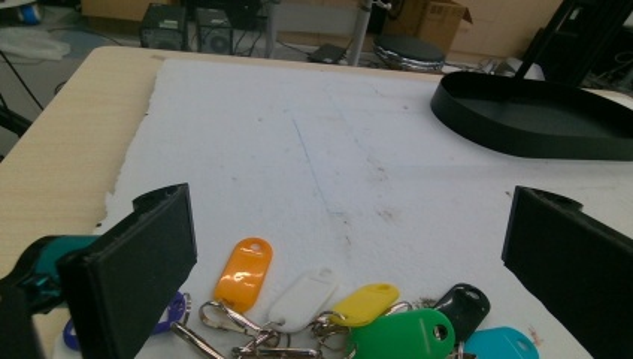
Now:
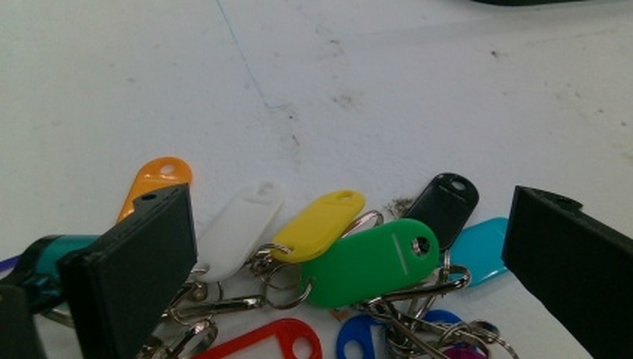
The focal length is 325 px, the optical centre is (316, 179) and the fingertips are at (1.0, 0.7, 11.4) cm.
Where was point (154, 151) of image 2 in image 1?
[247, 232]
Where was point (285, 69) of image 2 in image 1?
[343, 186]
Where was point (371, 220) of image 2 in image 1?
[403, 308]
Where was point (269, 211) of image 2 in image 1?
[328, 289]
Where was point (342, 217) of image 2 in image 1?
[382, 301]
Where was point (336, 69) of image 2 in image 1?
[381, 190]
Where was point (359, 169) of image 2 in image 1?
[394, 269]
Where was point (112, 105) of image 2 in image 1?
[220, 195]
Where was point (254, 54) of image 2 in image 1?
[321, 171]
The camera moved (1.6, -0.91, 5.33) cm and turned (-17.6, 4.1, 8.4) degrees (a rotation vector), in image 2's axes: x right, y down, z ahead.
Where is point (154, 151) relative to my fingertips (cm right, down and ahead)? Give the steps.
In image 1: (247, 232)
Lens distortion: small
Corrected for the turn = (247, 232) rotated by (17.6, -4.1, -8.4) degrees = (224, 143)
Disparity in x = 224 − 154 = 70 px
Pixels from centre = 224 − 316 = -92 px
Depth = (focal length × move right − pixels from centre × move ahead) / disparity = (325 × 1.6 − (-92) × 5.33) / 70 = (520 − (-490.36)) / 70 = 1010.36 / 70 = 14.4 cm
Right of the camera = (x − centre x) × depth / focal length = (154 − 316) × 14.4 / 325 = -7.2 cm
Down from the camera = (y − centre y) × depth / focal length = (151 − 179) × 14.4 / 325 = -1.2 cm
Offset = (right, down, depth) − fingertips = (-7.2, -1.2, 14.4) − (1.0, 0.7, 11.4) = (-8.2, -1.9, 3.0) cm
Between the fingers? no
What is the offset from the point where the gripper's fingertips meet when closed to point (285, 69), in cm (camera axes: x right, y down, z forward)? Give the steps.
In image 1: (343, 186)
Lens distortion: small
Corrected for the turn = (343, 186) rotated by (17.6, -4.1, -8.4) degrees = (313, 82)
Disparity in x = 313 − 285 = 28 px
Pixels from centre = 313 − 316 = -3 px
Depth = (focal length × move right − pixels from centre × move ahead) / disparity = (325 × 1.6 − (-3) × 5.33) / 28 = (520 − (-15.99)) / 28 = 535.99 / 28 = 19.1 cm
Right of the camera = (x − centre x) × depth / focal length = (285 − 316) × 19.1 / 325 = -1.8 cm
Down from the camera = (y − centre y) × depth / focal length = (69 − 179) × 19.1 / 325 = -6.5 cm
Offset = (right, down, depth) − fingertips = (-1.8, -6.5, 19.1) − (1.0, 0.7, 11.4) = (-2.8, -7.2, 7.7) cm
Between the fingers? no
